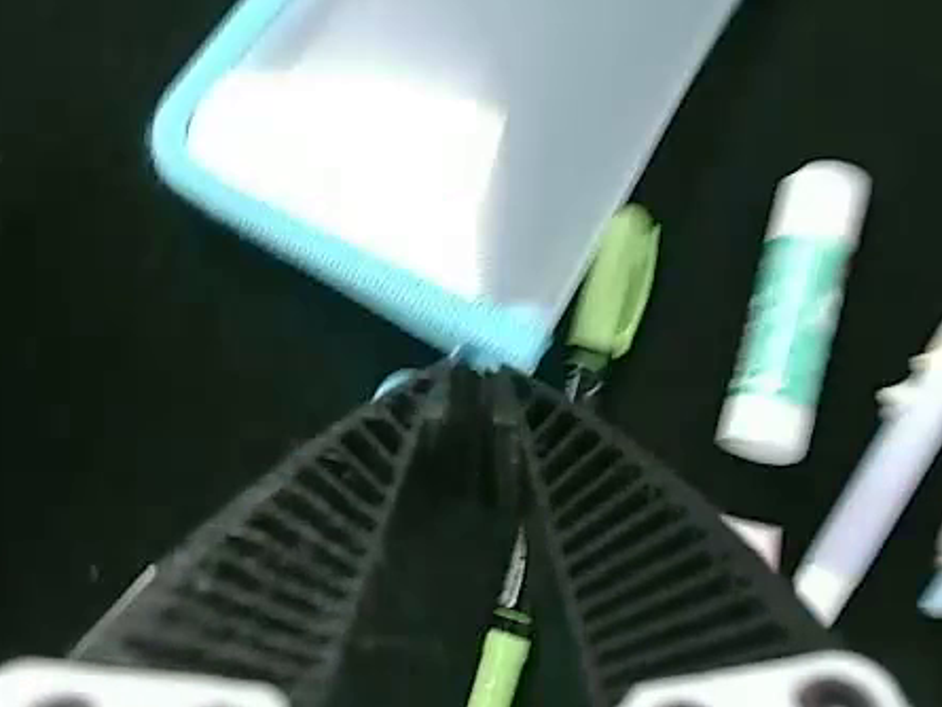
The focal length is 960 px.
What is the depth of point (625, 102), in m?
0.290
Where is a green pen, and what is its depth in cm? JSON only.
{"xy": [617, 288], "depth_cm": 26.2}
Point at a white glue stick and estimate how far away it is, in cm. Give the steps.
Pixel: (820, 200)
Edges: (757, 459), (830, 161)
Apparent span = sqrt((830 - 757)**2 + (459 - 161)**2) = 307 px
True span ~ 8.7 cm
Distance from the camera = focal length * true span / apparent span = 960 * 8.7 / 307 = 27.2 cm
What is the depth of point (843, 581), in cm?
24.5
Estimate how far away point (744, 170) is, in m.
0.286
